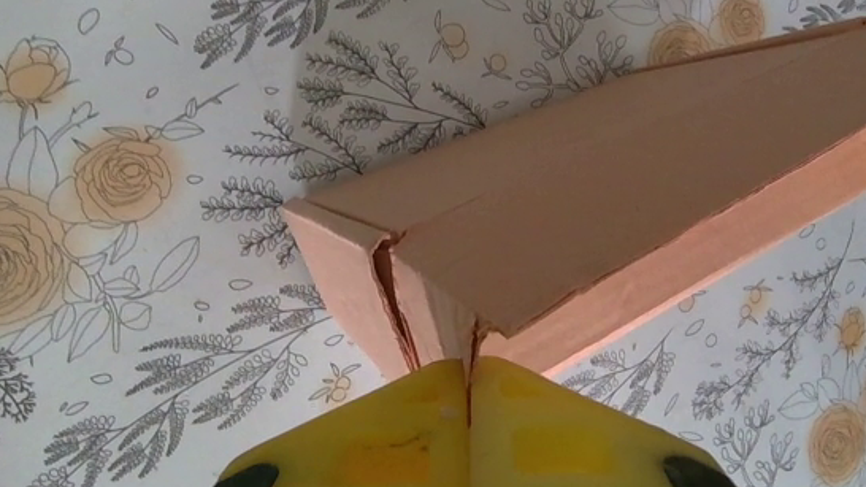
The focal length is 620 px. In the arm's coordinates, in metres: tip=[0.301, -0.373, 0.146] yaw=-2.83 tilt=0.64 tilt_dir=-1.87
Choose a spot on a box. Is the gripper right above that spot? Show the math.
Box: at (628, 197)
Going straight down, the gripper lands at: (351, 309)
Error right in the picture ≈ 0.043 m
Error up in the picture ≈ 0.029 m
Picture right, in the arm's axes = (cos(yaw), sin(yaw)) = (cos(-2.83), sin(-2.83)) = (-0.952, -0.307)
Picture up, in the arm's axes = (-sin(yaw), cos(yaw)) = (0.307, -0.952)
Move = error right * picture right + error up * picture up = 0.043 * (-0.952, -0.307) + 0.029 * (0.307, -0.952) = (-0.032, -0.041) m
New position = tip + move = (0.301, -0.373) + (-0.032, -0.041) = (0.269, -0.414) m
Distance to move = sqrt((-0.032)^2 + (-0.041)^2) = 0.052 m
Lined up (within 0.02 m)? 0.052 >= 0.02, so no
